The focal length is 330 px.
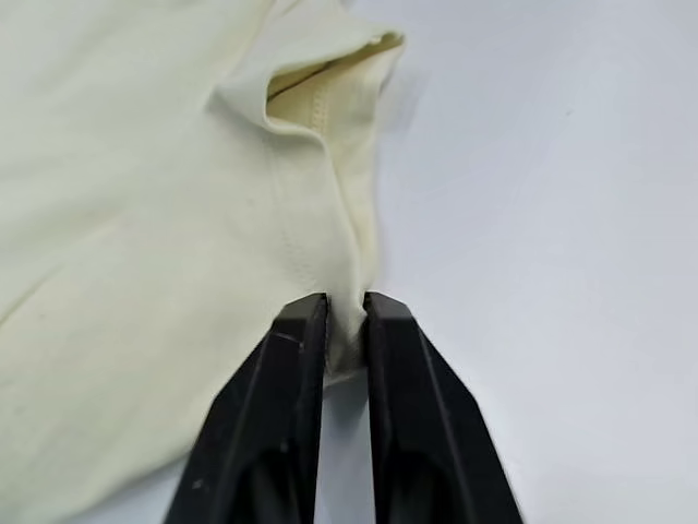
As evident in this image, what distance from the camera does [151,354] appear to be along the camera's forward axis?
9.9 cm

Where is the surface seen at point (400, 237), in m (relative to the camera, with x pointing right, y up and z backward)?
(0.017, 0.014, -0.106)

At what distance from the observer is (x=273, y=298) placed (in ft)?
0.330

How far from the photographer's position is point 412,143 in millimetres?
112

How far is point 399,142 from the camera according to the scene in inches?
4.42

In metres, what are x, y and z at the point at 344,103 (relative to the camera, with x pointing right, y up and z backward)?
(-0.001, 0.059, -0.111)

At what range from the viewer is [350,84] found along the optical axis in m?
0.111

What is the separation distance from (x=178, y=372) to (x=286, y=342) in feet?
0.159

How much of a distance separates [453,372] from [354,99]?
9.2 centimetres

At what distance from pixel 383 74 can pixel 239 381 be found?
4.14 inches

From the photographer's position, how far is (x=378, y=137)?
11.3 centimetres

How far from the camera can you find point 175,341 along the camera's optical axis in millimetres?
100

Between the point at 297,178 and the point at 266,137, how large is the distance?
0.065 feet

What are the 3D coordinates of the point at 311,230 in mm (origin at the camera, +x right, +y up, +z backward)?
(-12, 16, -104)

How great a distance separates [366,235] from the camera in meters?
0.104

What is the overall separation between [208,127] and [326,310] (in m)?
0.084

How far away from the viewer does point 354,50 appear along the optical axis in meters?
0.110
